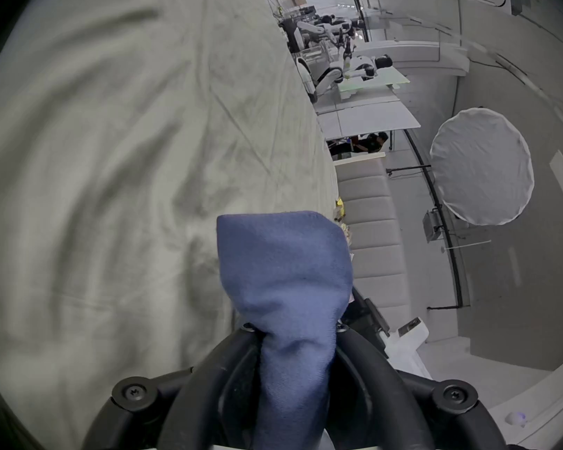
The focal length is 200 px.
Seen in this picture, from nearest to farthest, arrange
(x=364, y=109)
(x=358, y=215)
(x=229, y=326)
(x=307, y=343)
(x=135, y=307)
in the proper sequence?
(x=307, y=343) < (x=135, y=307) < (x=229, y=326) < (x=358, y=215) < (x=364, y=109)

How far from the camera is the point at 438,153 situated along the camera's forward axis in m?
1.086

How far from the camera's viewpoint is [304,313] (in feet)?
0.268

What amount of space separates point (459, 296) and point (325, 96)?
656.3 centimetres

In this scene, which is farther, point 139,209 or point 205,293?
point 205,293

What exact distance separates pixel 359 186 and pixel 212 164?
1.147 meters

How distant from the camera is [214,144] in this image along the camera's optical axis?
21.0 cm

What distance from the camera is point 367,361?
0.198 ft

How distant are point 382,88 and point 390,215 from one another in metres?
3.671

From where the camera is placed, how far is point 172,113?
0.150m

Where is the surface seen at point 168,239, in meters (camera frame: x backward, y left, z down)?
(-0.142, 0.090, 0.011)

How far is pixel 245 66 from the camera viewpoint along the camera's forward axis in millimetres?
296

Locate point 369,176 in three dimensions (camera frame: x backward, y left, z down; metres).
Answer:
(-1.182, -0.566, -0.323)

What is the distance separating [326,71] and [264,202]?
9.637ft

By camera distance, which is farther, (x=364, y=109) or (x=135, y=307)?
(x=364, y=109)

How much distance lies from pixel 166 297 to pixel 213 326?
0.059 m

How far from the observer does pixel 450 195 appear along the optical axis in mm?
1113

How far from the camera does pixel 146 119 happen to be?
125mm

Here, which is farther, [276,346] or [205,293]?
[205,293]

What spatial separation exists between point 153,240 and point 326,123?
3.469m

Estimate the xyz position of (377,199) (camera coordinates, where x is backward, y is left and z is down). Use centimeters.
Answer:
(-109.8, -57.2, -16.0)

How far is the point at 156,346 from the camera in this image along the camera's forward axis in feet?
0.352

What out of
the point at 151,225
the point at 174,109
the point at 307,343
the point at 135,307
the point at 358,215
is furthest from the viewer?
the point at 358,215
